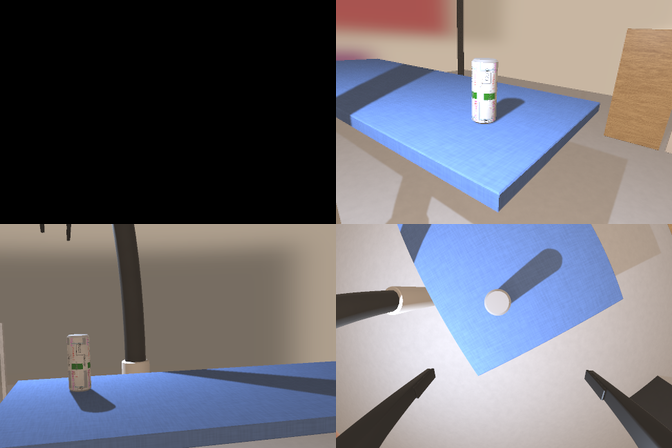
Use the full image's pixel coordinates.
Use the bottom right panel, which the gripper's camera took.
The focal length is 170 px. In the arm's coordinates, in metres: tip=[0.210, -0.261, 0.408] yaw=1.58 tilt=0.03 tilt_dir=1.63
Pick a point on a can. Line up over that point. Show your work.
Can: at (497, 302)
Going straight down, the gripper lands at: (507, 312)
Offset right in the picture ≈ -0.020 m
Offset up in the picture ≈ 0.034 m
Picture right, in the arm's axes = (cos(yaw), sin(yaw)) = (cos(1.58), sin(1.58)) = (-0.009, 1.000)
Picture up, in the arm's axes = (-sin(yaw), cos(yaw)) = (-1.000, -0.009)
Move = offset right × picture right + offset up × picture up = -0.020 × (-0.009, 1.000) + 0.034 × (-1.000, -0.009) = (-0.034, -0.020) m
Target = tip + move = (0.210, -0.261) + (-0.034, -0.020) = (0.176, -0.281) m
Length of the move = √((-0.034)² + (-0.020)²) = 0.039 m
Lined up before moving (within 0.02 m)? 0.039 ≥ 0.02, so no
